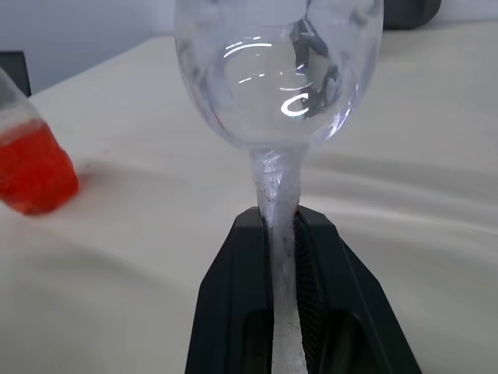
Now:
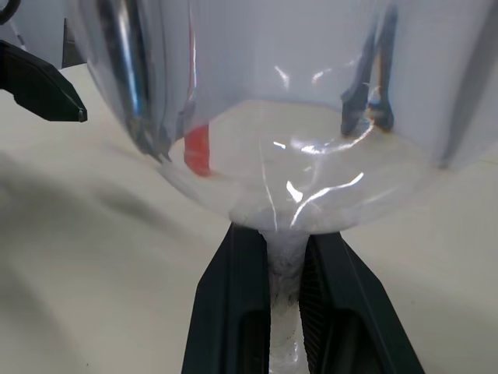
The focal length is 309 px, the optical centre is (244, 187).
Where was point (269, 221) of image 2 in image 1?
moved
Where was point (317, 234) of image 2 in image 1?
on the gripper
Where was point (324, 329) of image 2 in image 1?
on the gripper
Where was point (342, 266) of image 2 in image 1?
on the gripper
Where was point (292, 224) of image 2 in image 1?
moved
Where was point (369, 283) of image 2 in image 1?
on the gripper
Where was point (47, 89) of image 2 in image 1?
out of view
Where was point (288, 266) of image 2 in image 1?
moved
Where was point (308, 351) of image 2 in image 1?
on the gripper
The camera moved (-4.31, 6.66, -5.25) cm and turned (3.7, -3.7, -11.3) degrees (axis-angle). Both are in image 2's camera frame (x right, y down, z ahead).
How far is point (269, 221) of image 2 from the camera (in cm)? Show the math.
In image 1: it moved, so can't triangulate
Depth by eye: about 7.1 cm
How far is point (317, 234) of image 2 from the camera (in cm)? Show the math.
In image 1: it moves with the camera, so can't triangulate
Depth by eye: about 6.9 cm
